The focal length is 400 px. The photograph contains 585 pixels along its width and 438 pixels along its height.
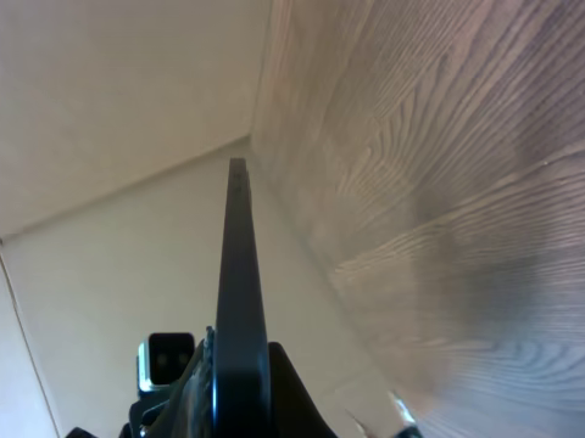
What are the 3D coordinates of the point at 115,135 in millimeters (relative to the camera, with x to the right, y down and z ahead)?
(-306, -144, 654)

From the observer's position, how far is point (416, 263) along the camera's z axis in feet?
1.862

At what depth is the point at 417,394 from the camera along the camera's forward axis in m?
0.806

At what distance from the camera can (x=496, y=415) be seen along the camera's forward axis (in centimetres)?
57.8

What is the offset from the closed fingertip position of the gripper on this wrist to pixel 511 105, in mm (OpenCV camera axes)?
(181, -125, 234)

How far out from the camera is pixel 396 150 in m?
0.483

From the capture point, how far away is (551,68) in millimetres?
289

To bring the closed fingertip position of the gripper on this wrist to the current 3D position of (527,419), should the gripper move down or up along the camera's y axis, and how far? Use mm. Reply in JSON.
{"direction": "down", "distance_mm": 214}

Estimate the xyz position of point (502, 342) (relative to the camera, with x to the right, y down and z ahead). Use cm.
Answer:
(24.4, 14.4, 48.5)

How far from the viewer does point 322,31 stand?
49.8cm

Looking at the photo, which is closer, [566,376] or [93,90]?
[566,376]

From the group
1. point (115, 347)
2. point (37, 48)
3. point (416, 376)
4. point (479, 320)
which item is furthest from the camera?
point (115, 347)

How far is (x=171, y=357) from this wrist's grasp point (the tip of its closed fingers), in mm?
243

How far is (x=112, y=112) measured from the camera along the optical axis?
1.950ft

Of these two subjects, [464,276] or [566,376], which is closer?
[566,376]

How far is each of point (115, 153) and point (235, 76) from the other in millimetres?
264

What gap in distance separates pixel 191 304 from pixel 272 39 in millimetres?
581

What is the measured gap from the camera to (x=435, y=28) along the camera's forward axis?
1.160 feet

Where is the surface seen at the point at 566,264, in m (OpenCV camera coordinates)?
(0.231, 0.039, 0.358)

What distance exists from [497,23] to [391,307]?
1.663ft

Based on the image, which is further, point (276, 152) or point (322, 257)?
point (322, 257)

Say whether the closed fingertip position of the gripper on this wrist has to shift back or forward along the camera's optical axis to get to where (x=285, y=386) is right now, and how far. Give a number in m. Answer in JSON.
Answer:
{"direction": "back", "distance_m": 0.024}

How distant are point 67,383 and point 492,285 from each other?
32.71 inches

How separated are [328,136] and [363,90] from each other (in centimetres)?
13.9

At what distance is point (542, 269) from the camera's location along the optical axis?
38.1cm

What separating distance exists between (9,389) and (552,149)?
1.004 meters

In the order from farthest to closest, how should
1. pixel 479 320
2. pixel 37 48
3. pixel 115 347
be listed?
pixel 115 347, pixel 479 320, pixel 37 48
